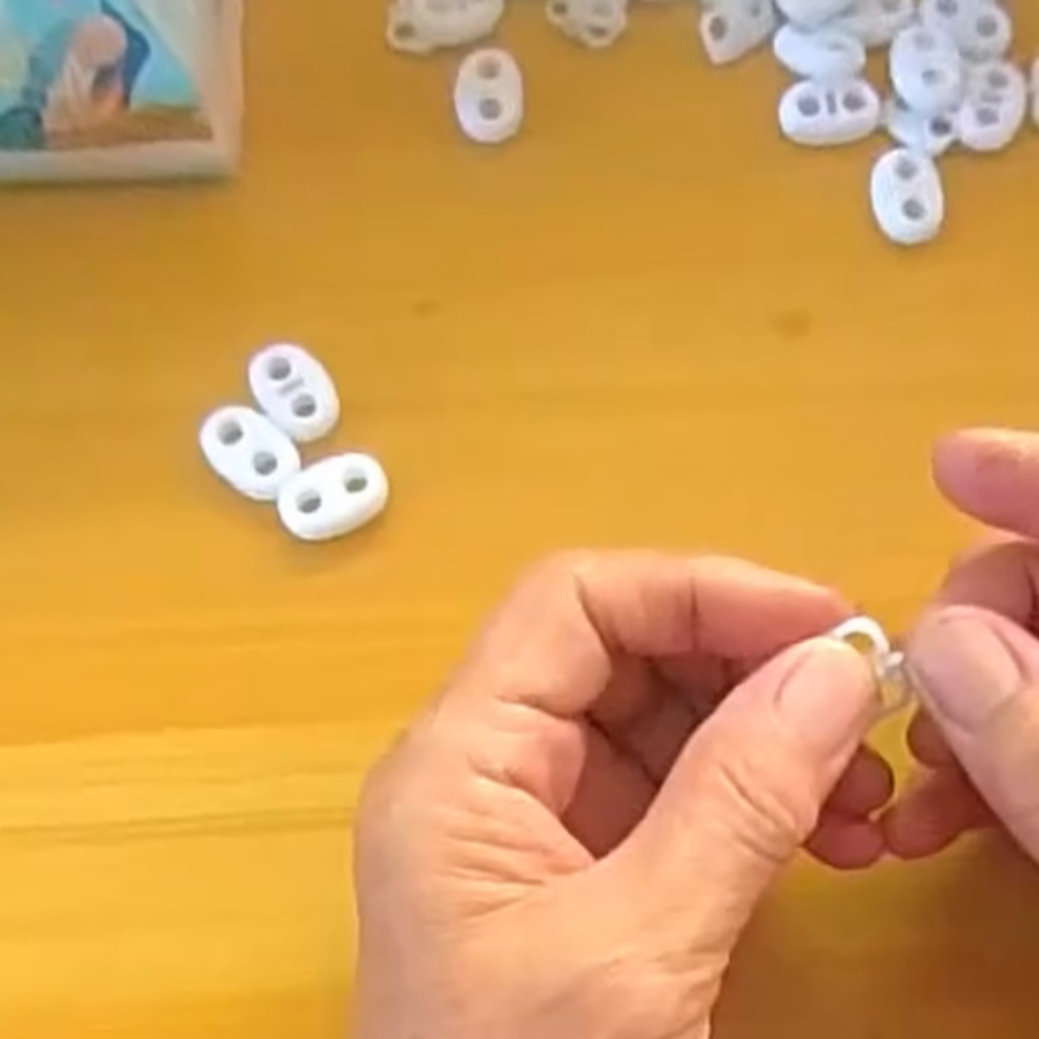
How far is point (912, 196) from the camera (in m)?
0.308
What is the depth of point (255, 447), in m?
0.287
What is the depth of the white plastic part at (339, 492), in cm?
28.9
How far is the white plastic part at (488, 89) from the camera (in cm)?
31.5
